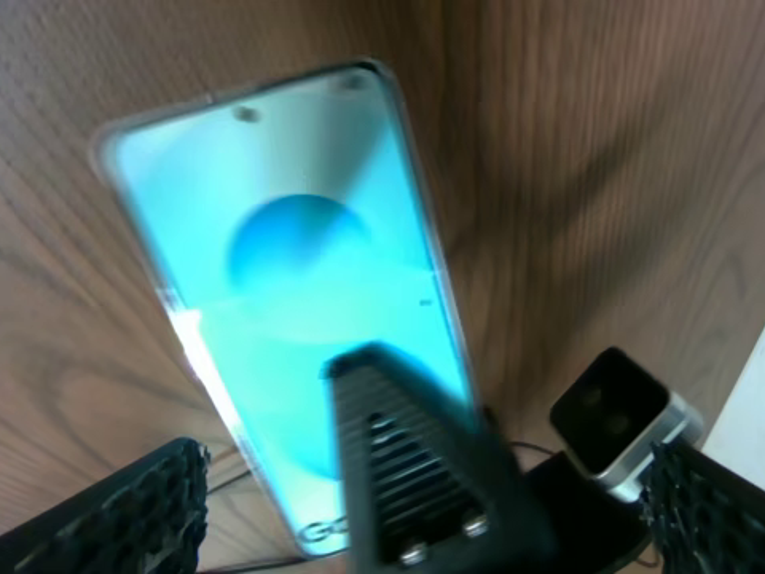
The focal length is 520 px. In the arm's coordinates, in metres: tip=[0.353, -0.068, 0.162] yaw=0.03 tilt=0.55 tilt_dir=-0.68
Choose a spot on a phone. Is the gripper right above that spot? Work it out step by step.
Phone: at (265, 176)
Spot straight below the gripper: (327, 272)
Offset right in the picture ≈ -0.008 m
Offset up in the picture ≈ 0.023 m
Picture right, in the arm's axes = (cos(yaw), sin(yaw)) = (cos(0.03), sin(0.03)) = (1.000, 0.030)
Picture up, in the arm's axes = (-sin(yaw), cos(yaw)) = (-0.030, 1.000)
Move = offset right · picture right + offset up · picture up = -0.008 · (1.000, 0.030) + 0.023 · (-0.030, 1.000) = (-0.009, 0.023) m
New position = tip + move = (0.353, -0.068) + (-0.009, 0.023) = (0.344, -0.045) m
Distance to move = √((-0.009)² + 0.023²) = 0.025 m
Lined up (within 0.02 m)? 0.025 ≥ 0.02, so no
